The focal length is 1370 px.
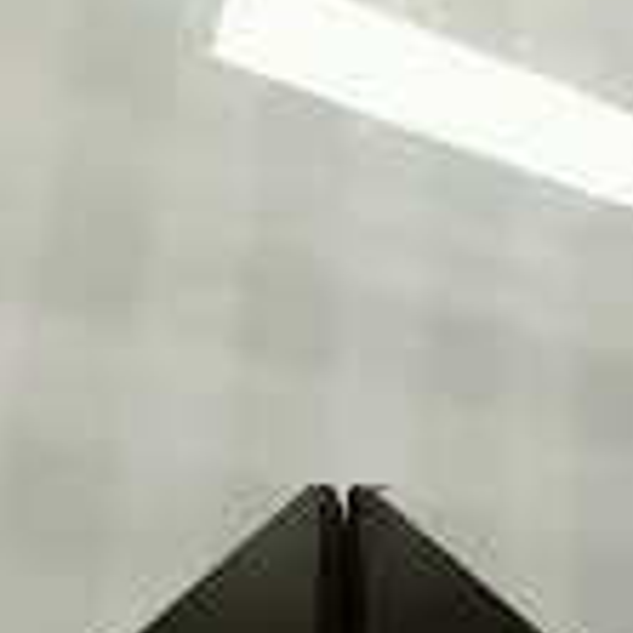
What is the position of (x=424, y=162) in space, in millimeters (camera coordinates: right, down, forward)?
(42, -60, 535)

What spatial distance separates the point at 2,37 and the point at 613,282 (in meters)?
0.268

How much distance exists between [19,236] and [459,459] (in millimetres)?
183

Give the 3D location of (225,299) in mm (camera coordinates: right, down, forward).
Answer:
(-32, -6, 478)

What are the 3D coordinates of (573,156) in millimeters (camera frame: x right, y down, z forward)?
(109, -68, 577)

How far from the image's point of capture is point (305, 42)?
517mm

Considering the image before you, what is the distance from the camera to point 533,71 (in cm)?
57.6

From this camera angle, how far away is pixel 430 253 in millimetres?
527

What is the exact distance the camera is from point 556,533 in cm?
53.0

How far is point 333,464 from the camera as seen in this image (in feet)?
1.589

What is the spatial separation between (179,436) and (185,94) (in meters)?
0.122

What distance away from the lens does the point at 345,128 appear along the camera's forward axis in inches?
20.44

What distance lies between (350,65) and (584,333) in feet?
0.477

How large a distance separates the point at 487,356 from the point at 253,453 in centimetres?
11.3

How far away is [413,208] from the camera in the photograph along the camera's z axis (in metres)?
0.527

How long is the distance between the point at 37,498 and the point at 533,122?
26.5 centimetres

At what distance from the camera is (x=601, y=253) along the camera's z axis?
1.883 ft

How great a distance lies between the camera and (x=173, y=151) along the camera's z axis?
478 mm
